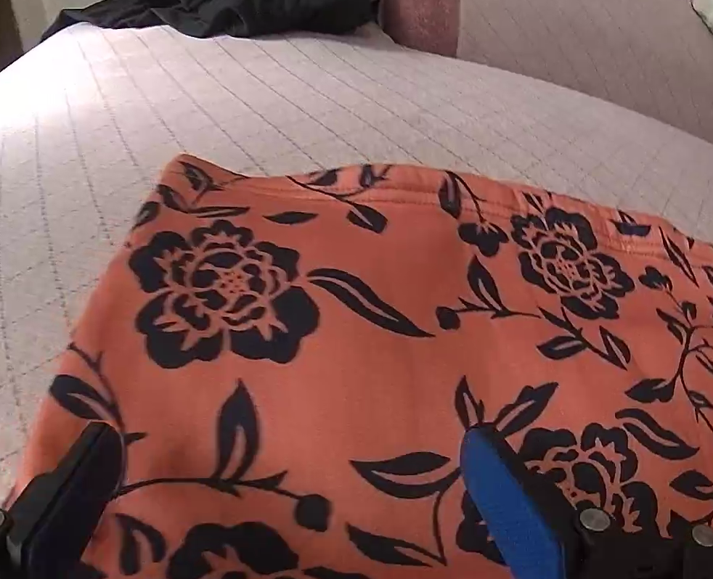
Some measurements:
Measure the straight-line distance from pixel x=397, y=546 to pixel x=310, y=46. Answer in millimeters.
approximately 473 mm

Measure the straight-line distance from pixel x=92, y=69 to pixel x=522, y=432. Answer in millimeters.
approximately 512 mm

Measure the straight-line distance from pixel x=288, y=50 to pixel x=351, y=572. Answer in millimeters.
approximately 466 mm

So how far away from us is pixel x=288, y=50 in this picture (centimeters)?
approximately 42.3 cm

